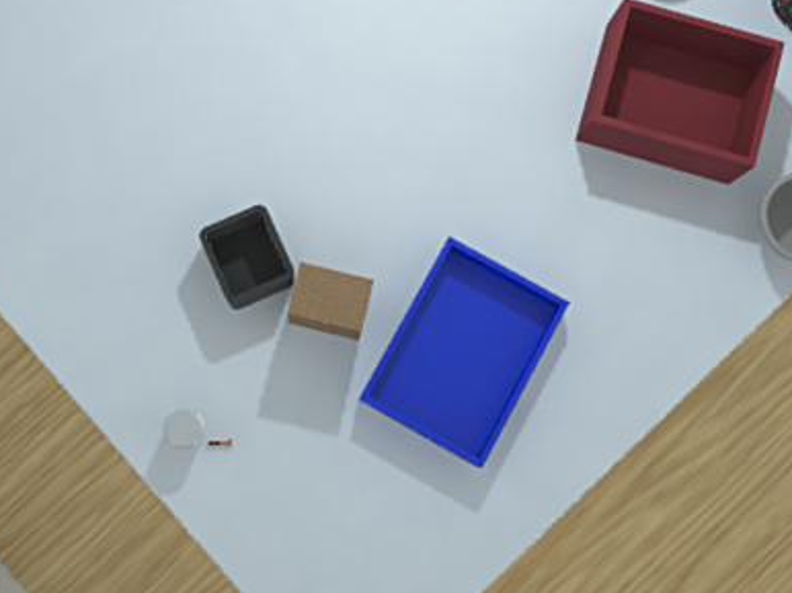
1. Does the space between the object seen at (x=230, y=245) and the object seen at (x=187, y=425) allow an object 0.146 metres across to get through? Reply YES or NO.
NO
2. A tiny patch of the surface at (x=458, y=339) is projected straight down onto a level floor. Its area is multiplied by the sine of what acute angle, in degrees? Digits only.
90
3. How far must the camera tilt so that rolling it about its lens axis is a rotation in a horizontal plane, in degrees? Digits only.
9
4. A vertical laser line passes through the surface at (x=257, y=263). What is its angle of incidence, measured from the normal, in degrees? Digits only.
0
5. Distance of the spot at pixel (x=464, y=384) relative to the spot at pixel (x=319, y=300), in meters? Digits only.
0.165
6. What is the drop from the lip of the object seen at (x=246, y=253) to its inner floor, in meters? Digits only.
0.041
